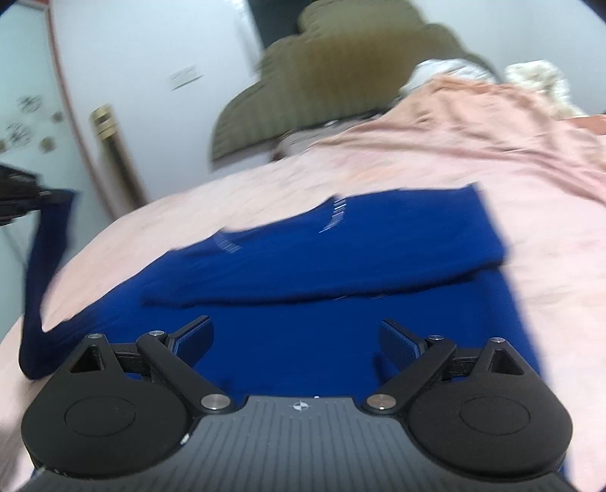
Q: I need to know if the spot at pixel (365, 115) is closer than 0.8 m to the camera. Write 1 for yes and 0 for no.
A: 0
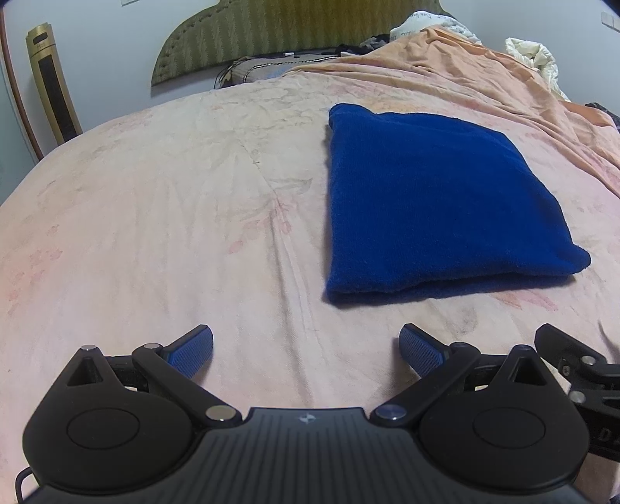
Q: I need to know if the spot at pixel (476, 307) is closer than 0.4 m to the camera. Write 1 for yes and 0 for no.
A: 1
